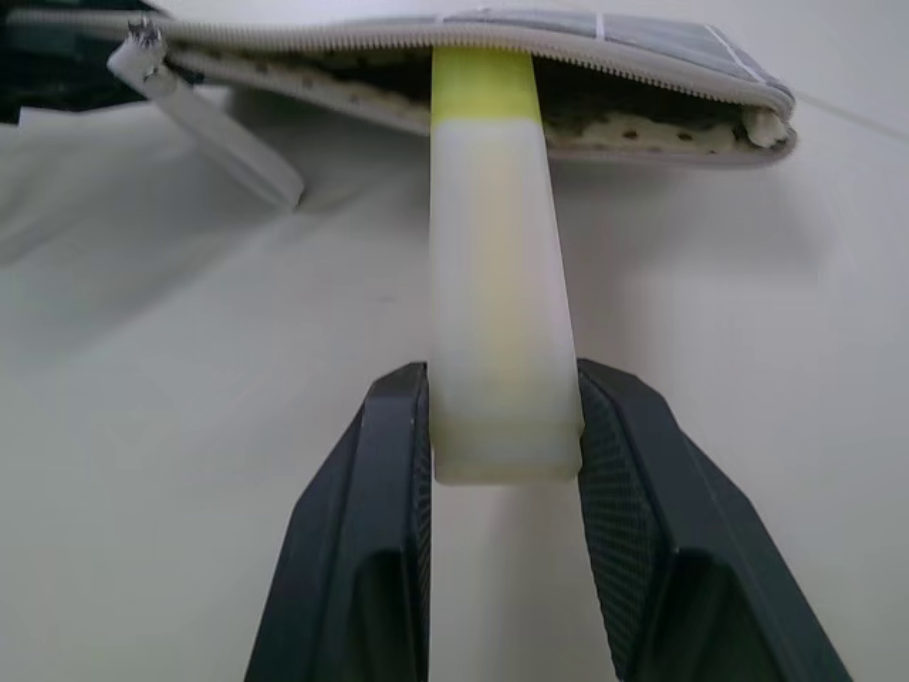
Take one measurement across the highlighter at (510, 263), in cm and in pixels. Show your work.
Physical size ≈ 2.2 cm
Edges: (431, 266), (561, 262)
Size in pixels = √((561 − 431)² + (266 − 262)²) = 130 px
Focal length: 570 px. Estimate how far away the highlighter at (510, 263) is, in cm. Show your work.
Distance from the camera = focal length × physical size / size in pixels = 570 × 2.2 / 130 = 9.6 cm
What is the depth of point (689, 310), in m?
0.155
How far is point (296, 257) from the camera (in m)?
0.178
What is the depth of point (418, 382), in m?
0.080
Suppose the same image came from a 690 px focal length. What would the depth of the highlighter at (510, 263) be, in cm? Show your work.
Distance from the camera = focal length × physical size / size in pixels = 690 × 2.2 / 130 = 11.7 cm
